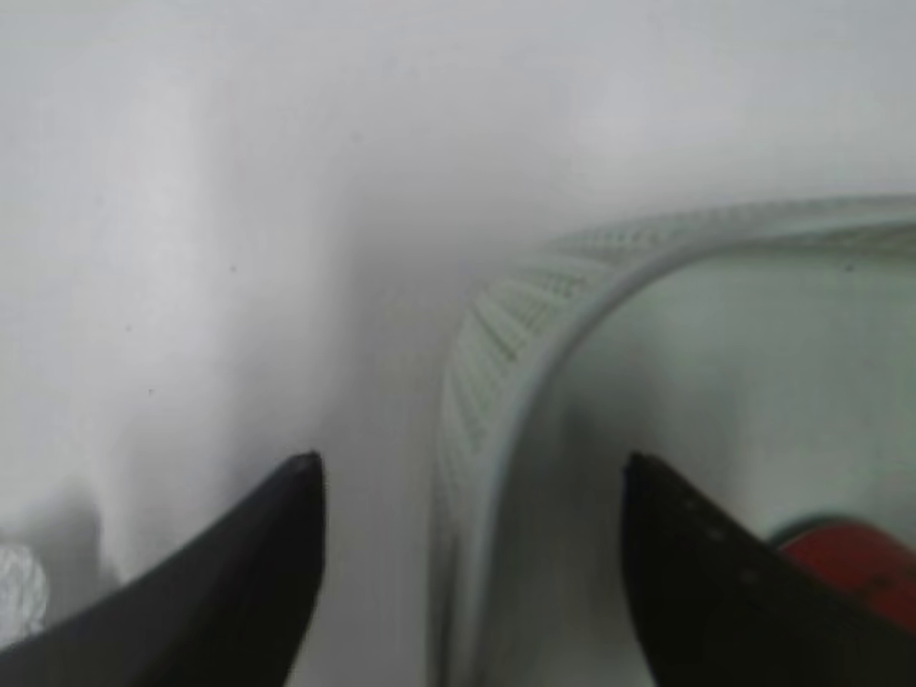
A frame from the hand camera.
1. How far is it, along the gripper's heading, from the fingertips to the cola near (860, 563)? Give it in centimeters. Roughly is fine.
About 3 cm
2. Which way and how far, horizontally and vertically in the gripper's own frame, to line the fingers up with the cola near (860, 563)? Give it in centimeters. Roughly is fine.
9 cm to the right, then 4 cm down
